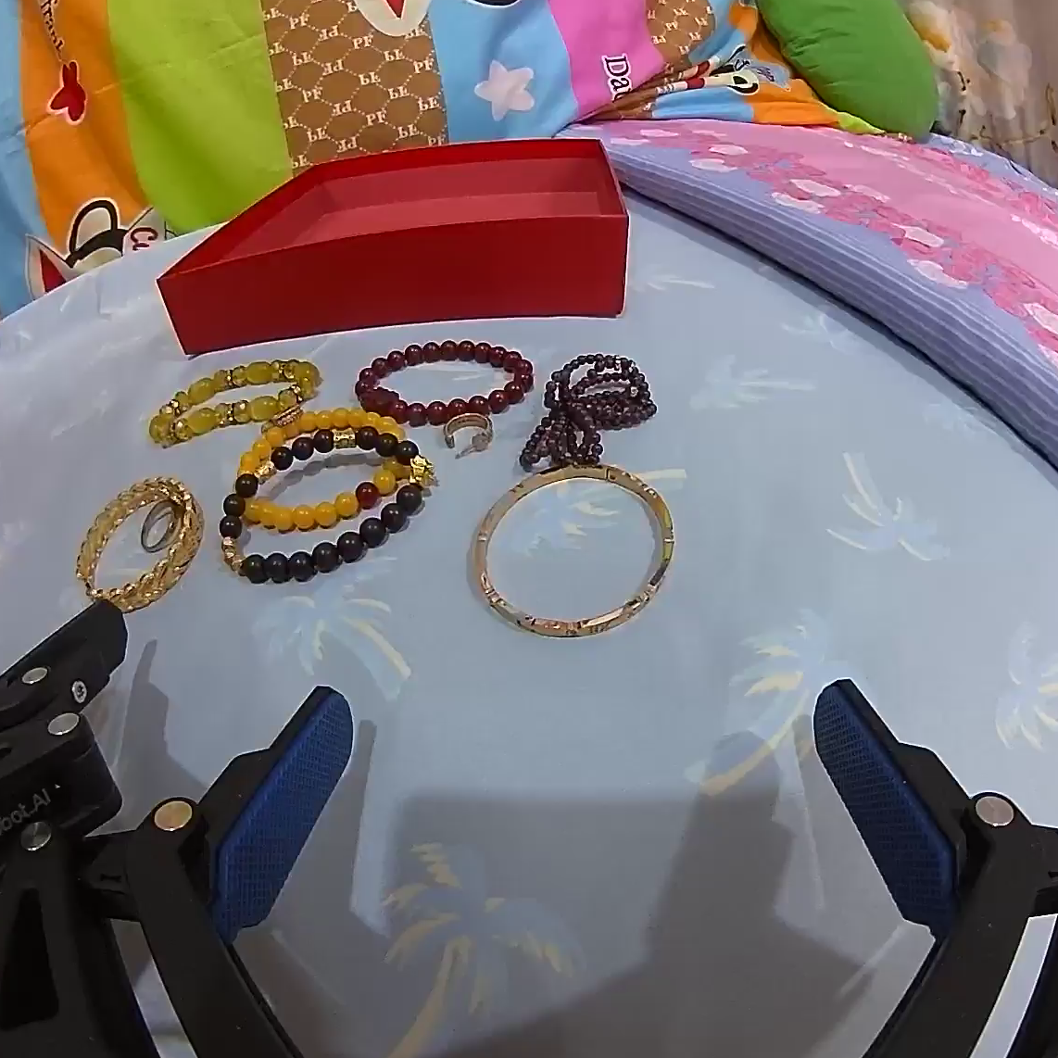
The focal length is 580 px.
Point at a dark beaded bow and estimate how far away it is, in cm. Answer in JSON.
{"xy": [609, 396], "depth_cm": 20.5}
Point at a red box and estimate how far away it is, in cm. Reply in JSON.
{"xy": [485, 230], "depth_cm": 22.0}
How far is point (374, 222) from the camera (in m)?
0.372
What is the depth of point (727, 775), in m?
0.118
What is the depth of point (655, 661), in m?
0.139
